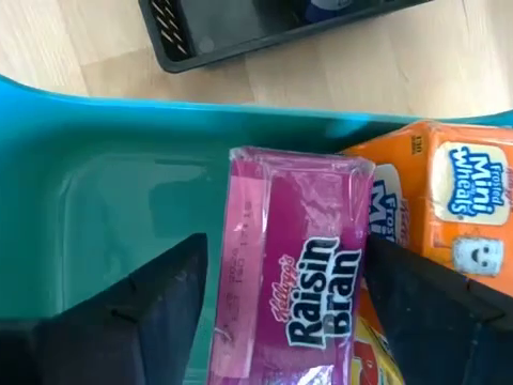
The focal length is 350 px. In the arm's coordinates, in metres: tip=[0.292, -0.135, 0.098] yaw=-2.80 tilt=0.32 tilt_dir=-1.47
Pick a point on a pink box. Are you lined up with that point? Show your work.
Pink box: pixel (289, 272)
Spot straight below the gripper: (289, 250)
Offset right in the image: about -0.002 m
Offset up in the image: about -0.002 m
Image right, in the arm's axes = (cos(yaw), sin(yaw)) = (cos(-2.80), sin(-2.80)) = (-0.942, -0.335)
Image up, in the arm's axes = (-sin(yaw), cos(yaw)) = (0.335, -0.942)
Move = offset right * image right + offset up * image up = -0.002 * (-0.942, -0.335) + (-0.002) * (0.335, -0.942) = (0.001, 0.003) m
Target = tip + move = (0.292, -0.135) + (0.001, 0.003) = (0.293, -0.132) m
Distance to move = sqrt(0.001^2 + 0.003^2) = 0.003 m
Lined up (within 0.02 m)? 0.003 < 0.02, so yes
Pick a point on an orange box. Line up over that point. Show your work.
Orange box: pixel (477, 209)
Spot straight below the gripper: (289, 250)
Offset right in the image: about 0.049 m
Offset up in the image: about 0.015 m
Image right, in the arm's axes = (cos(yaw), sin(yaw)) = (cos(-2.80), sin(-2.80)) = (-0.942, -0.335)
Image up, in the arm's axes = (-sin(yaw), cos(yaw)) = (0.335, -0.942)
Move = offset right * image right + offset up * image up = 0.049 * (-0.942, -0.335) + 0.015 * (0.335, -0.942) = (-0.041, -0.031) m
Target = tip + move = (0.292, -0.135) + (-0.041, -0.031) = (0.251, -0.166) m
Distance to move = sqrt((-0.041)^2 + (-0.031)^2) = 0.051 m
Lined up already (within 0.02 m)? 0.051 >= 0.02, so no
